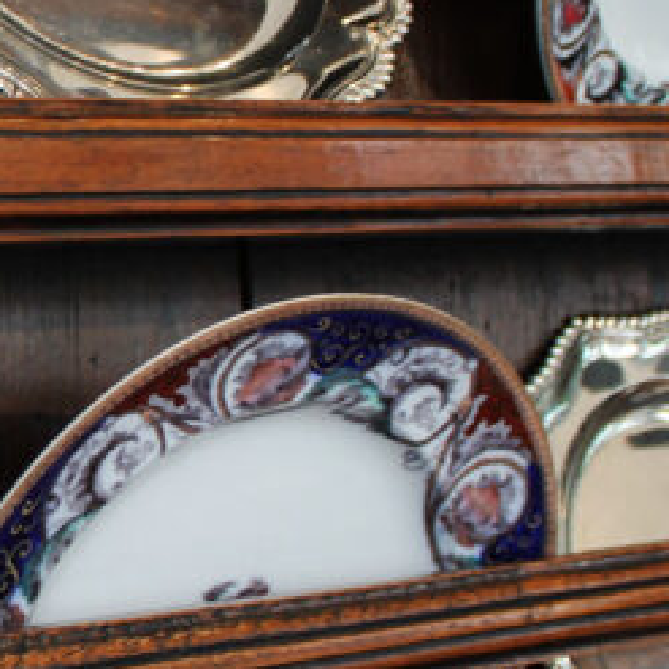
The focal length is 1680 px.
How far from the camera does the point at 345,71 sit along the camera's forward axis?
23.3 inches

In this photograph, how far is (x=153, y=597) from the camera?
1.72 ft

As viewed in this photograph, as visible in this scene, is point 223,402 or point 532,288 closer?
point 223,402

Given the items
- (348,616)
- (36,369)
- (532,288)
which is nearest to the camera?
(348,616)

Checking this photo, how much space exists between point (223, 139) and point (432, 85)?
20cm

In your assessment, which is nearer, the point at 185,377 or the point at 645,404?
the point at 185,377

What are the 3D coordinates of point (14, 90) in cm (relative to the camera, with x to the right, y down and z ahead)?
(-10, -8, 51)

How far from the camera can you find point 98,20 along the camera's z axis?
0.56m

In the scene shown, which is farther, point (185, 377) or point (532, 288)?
point (532, 288)

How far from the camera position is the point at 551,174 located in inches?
21.6

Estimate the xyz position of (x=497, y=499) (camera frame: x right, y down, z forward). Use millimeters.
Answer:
(54, 55, 568)

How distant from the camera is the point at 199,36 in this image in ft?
1.90

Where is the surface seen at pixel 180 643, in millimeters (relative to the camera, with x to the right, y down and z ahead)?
(-41, 82, 449)

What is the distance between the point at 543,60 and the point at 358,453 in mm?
174

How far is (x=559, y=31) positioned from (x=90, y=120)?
0.76ft

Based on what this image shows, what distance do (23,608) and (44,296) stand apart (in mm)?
124

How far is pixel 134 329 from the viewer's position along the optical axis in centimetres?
59

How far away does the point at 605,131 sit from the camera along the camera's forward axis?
56 cm

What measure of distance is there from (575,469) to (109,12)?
0.80 ft

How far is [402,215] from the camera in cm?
52

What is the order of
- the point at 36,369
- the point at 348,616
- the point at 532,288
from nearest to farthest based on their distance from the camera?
the point at 348,616 → the point at 36,369 → the point at 532,288

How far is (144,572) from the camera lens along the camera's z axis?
20.6 inches

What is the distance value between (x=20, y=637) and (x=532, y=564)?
158mm
